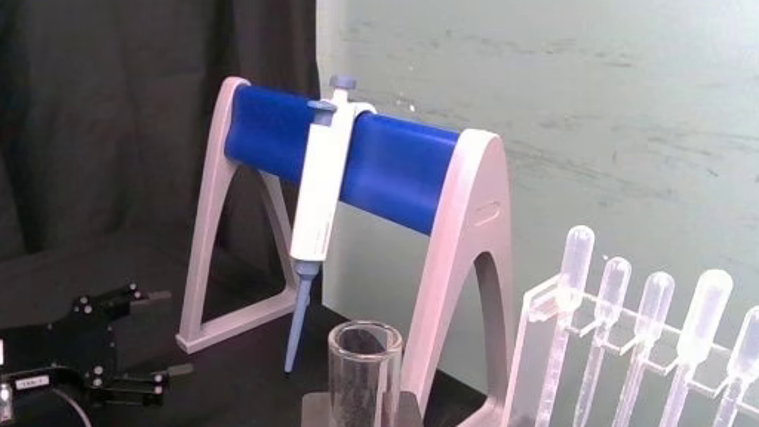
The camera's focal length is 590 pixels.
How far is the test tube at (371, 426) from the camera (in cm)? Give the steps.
Actual size ≈ 1.5 cm
Opposite edges: (331, 426), (395, 426)
Apparent size = 395 - 331 = 64 px
Distance = focal length · actual size / apparent size = 590 · 1.5 / 64 = 13.8 cm
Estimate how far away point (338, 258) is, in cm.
111.4
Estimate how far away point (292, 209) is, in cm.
102.6
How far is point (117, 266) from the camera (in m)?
0.789
